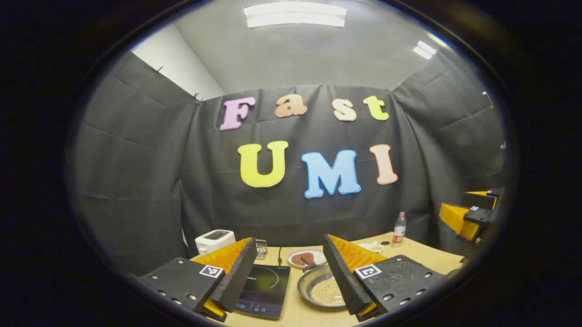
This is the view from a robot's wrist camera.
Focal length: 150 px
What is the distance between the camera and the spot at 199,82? Around 156.2 centimeters.
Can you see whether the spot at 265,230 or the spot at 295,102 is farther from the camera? The spot at 295,102.
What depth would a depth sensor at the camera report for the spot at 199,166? Around 92.0 centimeters.
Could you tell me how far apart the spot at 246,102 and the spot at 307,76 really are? Around 166.9 centimeters.
